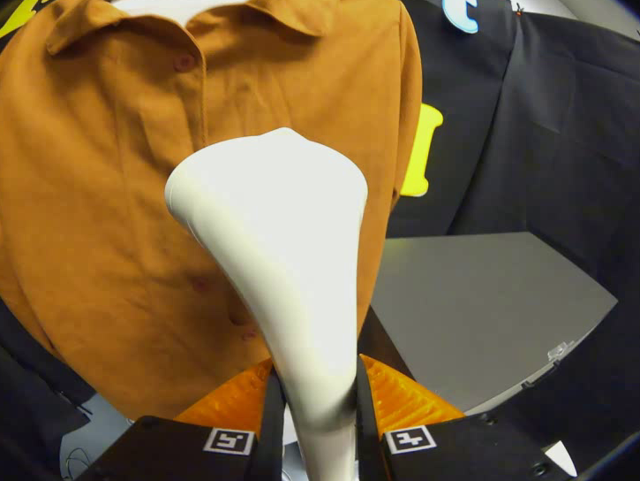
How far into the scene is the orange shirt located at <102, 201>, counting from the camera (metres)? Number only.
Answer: 0.172
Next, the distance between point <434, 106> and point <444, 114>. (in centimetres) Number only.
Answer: 5.2
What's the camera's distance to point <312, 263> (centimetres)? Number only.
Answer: 11.2
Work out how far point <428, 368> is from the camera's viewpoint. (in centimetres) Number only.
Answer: 23.3
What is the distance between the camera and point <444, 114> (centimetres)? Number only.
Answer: 75.4
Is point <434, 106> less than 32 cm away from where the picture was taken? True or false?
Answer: False.
